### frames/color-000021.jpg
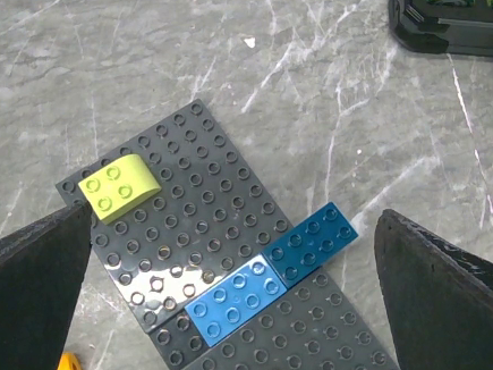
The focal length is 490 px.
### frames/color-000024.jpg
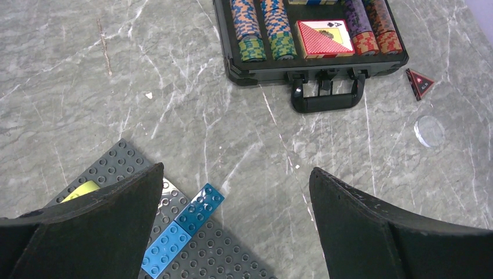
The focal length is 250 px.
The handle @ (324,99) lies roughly thirty-two centimetres from the fingertips.
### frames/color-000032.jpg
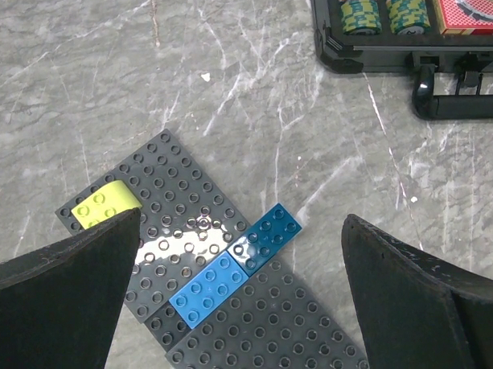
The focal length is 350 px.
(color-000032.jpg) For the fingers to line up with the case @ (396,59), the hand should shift sixteen centimetres right.
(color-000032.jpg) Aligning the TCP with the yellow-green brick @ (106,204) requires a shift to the left.
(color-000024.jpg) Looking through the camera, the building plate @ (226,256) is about thirty-three centimetres away.
